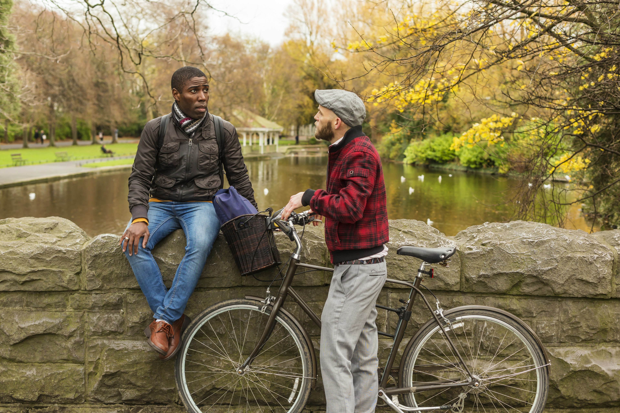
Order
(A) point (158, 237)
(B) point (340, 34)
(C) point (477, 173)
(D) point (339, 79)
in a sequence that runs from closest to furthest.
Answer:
(A) point (158, 237) < (D) point (339, 79) < (C) point (477, 173) < (B) point (340, 34)

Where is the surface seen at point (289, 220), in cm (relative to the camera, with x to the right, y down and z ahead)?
(-11, 7, 263)

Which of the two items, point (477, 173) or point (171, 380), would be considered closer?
point (171, 380)

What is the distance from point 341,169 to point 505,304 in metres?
1.43

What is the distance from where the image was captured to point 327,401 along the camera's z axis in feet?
8.52

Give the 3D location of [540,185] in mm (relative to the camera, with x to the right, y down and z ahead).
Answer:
(3020, -276, 6785)

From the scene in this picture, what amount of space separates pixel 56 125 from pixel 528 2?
55.4 meters

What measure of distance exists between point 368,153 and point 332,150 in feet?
0.68

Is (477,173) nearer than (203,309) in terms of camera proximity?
No

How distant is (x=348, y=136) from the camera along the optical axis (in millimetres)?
2502

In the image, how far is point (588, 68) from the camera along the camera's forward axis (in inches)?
237

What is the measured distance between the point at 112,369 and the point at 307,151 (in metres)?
51.2

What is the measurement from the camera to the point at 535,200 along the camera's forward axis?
8492mm

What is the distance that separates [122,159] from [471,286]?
118 feet

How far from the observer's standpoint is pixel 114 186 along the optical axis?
22859 mm

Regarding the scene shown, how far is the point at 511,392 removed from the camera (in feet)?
10.4

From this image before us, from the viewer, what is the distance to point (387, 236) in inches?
102

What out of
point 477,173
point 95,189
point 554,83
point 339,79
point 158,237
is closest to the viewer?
point 158,237

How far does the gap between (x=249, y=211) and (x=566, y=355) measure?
2.08 meters

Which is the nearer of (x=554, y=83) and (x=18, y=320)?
(x=18, y=320)

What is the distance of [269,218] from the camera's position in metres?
2.67

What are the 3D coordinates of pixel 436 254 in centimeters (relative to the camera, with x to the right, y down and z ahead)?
(66, 25, 271)

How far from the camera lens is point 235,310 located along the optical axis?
124 inches
